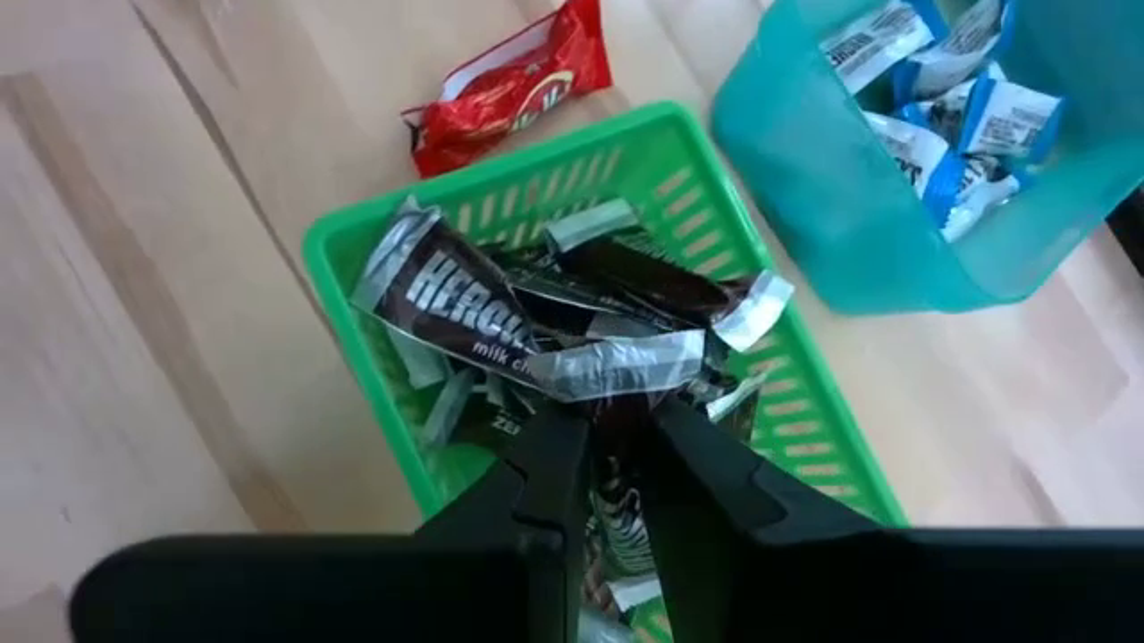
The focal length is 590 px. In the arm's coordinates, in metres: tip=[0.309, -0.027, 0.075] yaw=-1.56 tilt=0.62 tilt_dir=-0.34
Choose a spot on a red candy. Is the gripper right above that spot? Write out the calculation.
Red candy: pixel (546, 65)
Spot straight below the gripper: (537, 431)
Error right in the image ≈ -0.004 m
Error up in the image ≈ 0.122 m
Image right, in the arm's axes = (cos(yaw), sin(yaw)) = (cos(-1.56), sin(-1.56)) = (0.011, -1.000)
Image up, in the arm's axes = (-sin(yaw), cos(yaw)) = (1.000, 0.011)
Move = error right × image right + error up × image up = -0.004 × (0.011, -1.000) + 0.122 × (1.000, 0.011) = (0.122, 0.005) m
New position = tip + move = (0.309, -0.027) + (0.122, 0.005) = (0.431, -0.022) m
Distance to move = √(0.122² + 0.005²) = 0.122 m
Lined up (within 0.02 m)? 0.122 ≥ 0.02, so no
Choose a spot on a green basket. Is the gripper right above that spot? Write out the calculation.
Green basket: pixel (637, 158)
Spot straight below the gripper: (537, 431)
Error right in the image ≈ 0.022 m
Error up in the image ≈ 0.081 m
Image right, in the arm's axes = (cos(yaw), sin(yaw)) = (cos(-1.56), sin(-1.56)) = (0.011, -1.000)
Image up, in the arm's axes = (-sin(yaw), cos(yaw)) = (1.000, 0.011)
Move = error right × image right + error up × image up = 0.022 × (0.011, -1.000) + 0.081 × (1.000, 0.011) = (0.081, -0.021) m
New position = tip + move = (0.309, -0.027) + (0.081, -0.021) = (0.390, -0.048) m
Distance to move = √(0.081² + (-0.021)²) = 0.084 m
Lined up (within 0.02 m)? 0.084 ≥ 0.02, so no
